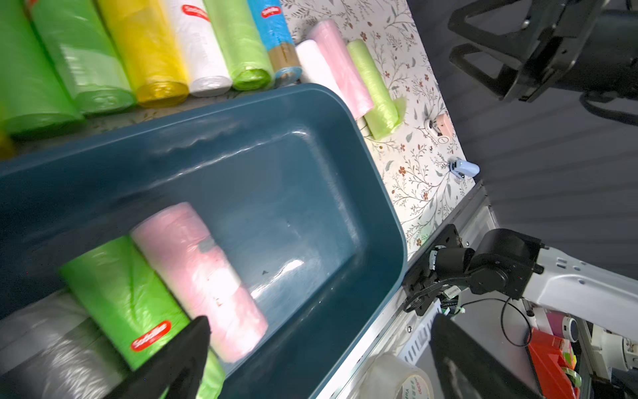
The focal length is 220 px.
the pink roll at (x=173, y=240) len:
0.129 metres
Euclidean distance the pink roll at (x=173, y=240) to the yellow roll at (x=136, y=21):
0.182 metres
